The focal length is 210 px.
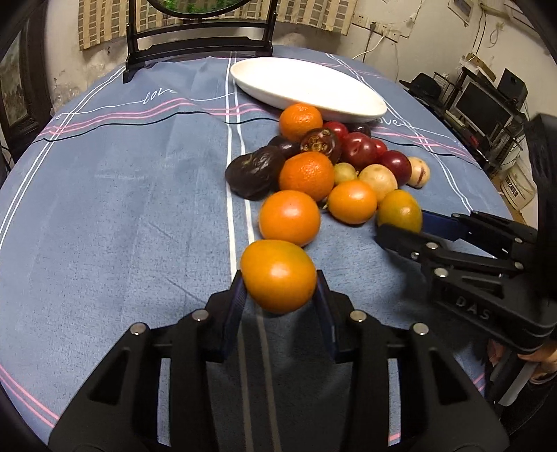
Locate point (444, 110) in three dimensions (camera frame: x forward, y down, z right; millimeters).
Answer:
(834, -647, 972)

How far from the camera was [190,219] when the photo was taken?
0.468 feet

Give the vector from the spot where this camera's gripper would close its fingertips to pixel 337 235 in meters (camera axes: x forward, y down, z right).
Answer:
(0.022, -0.024, 0.044)

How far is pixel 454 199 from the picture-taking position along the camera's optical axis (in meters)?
0.218

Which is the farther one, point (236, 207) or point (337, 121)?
point (337, 121)

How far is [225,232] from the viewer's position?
141 mm

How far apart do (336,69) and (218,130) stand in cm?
41.8

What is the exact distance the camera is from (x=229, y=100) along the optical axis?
25.3 centimetres

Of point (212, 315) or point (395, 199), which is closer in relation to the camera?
point (212, 315)

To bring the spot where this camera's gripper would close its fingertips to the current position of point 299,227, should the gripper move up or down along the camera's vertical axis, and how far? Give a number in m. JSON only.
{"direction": "up", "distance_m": 0.031}

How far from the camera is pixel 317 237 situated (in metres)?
0.150

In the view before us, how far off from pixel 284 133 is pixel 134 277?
0.186 m

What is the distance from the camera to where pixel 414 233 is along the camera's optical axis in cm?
12.0

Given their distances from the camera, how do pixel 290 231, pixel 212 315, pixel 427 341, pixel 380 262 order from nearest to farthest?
1. pixel 427 341
2. pixel 212 315
3. pixel 290 231
4. pixel 380 262

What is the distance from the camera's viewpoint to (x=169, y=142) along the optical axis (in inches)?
7.37

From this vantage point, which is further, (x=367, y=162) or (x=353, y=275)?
(x=367, y=162)

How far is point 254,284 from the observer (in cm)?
9.6

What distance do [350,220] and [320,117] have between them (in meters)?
0.119

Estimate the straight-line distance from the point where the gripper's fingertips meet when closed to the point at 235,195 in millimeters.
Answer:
69

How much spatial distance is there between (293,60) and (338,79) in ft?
0.329

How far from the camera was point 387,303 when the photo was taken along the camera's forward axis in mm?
127

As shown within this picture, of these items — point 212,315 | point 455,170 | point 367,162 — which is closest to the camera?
point 212,315

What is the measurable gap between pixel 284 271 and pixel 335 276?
0.056 meters

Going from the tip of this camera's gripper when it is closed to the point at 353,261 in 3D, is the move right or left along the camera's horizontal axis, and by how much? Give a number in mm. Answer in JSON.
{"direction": "right", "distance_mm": 54}

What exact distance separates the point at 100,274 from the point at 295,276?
0.131 meters

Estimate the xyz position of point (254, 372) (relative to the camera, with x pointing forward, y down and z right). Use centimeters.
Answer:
(9.4, 8.3, -1.3)

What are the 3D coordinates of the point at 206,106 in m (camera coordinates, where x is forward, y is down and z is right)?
(0.244, -0.151, -0.094)
